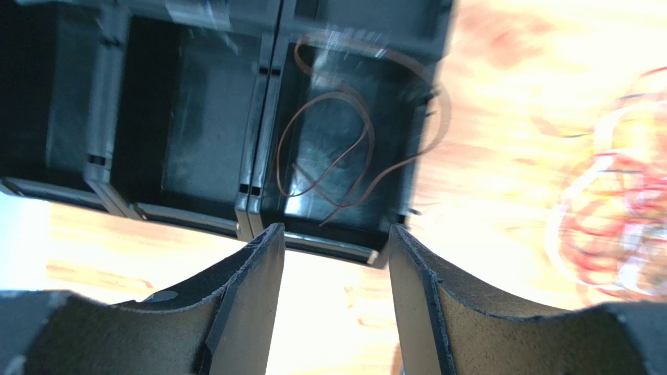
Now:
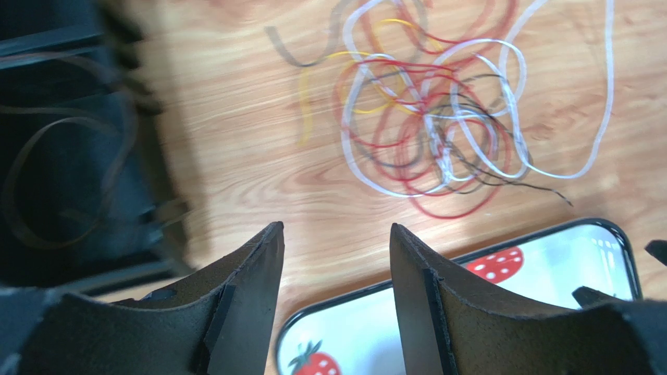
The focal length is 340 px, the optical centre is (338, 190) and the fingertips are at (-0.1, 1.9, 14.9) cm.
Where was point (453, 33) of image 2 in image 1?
out of view
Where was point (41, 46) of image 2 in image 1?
[397, 48]
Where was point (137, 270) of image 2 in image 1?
[346, 246]
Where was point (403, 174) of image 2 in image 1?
[583, 260]
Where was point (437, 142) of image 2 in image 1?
[632, 248]
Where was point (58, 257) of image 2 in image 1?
[276, 202]
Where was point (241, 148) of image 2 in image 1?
[457, 176]
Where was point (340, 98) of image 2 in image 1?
[570, 173]
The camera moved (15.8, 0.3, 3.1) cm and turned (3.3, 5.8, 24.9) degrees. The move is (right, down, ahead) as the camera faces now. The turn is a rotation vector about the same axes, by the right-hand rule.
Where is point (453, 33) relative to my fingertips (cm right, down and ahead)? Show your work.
In image 1: out of view, so can't triangulate
Depth by eye ≈ 31.4 cm
Right of the camera ≈ 10.7 cm
Down from the camera ≈ -14.7 cm
From the fingertips = (right, down, depth) − fingertips = (10.7, -14.7, 31.4) − (-0.1, 1.9, 14.9) = (10.8, -16.6, 16.5) cm
Would the fingertips close on that exact spot? no
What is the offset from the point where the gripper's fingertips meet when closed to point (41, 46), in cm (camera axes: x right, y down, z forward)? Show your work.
In image 1: (397, 48)
Lens distortion: small
Without the rotation = (397, 48) rotated by (-3.3, -5.8, -24.9) degrees = (303, 66)
Parallax in x = 303 − 41 = 262 px
Pixels from centre = 303 − 338 = -35 px
Depth = (focal length × move right − pixels from centre × move ahead) ÷ parallax = (340 × 15.8 − (-35) × 3.1) ÷ 262 = (5372 − (-108.5)) ÷ 262 = 5480.5 ÷ 262 = 20.9 cm
Right of the camera ≈ -18.5 cm
Down from the camera ≈ -9.0 cm
From the fingertips = (right, down, depth) − fingertips = (-18.5, -9.0, 20.9) − (-0.1, 1.9, 14.9) = (-18.4, -10.9, 6.0) cm
Would the fingertips close on that exact spot? no
